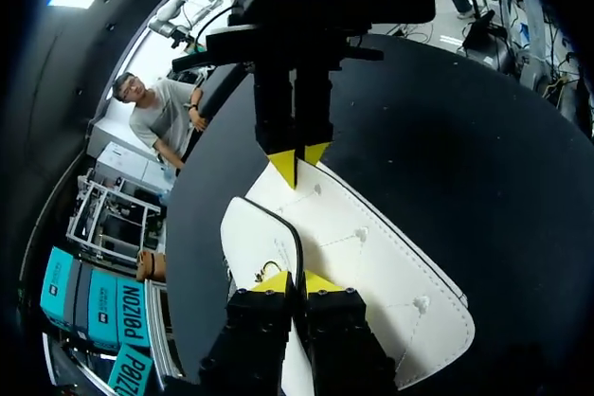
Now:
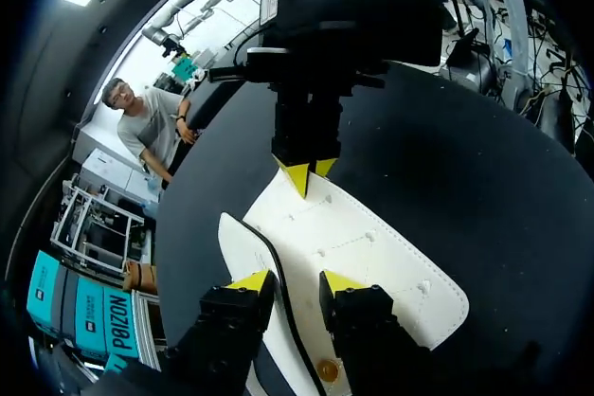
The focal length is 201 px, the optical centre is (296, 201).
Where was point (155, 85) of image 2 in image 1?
[168, 76]
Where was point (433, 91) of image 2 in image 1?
[446, 68]
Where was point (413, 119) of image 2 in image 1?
[424, 99]
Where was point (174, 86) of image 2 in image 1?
[188, 76]
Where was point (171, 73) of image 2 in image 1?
hidden
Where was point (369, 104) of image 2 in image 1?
[374, 83]
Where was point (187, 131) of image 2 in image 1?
[199, 119]
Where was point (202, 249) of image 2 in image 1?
[205, 239]
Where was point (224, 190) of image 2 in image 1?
[227, 179]
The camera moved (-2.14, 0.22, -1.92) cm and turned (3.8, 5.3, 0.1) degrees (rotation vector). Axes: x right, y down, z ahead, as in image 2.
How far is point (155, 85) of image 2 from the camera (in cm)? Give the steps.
Match in image 1: (168, 76)
Lens distortion: too large to triangulate
Estimated depth ≈ 313.3 cm
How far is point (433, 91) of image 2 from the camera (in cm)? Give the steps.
Match in image 1: (446, 68)
Lens distortion: too large to triangulate
Estimated depth ≈ 17.2 cm
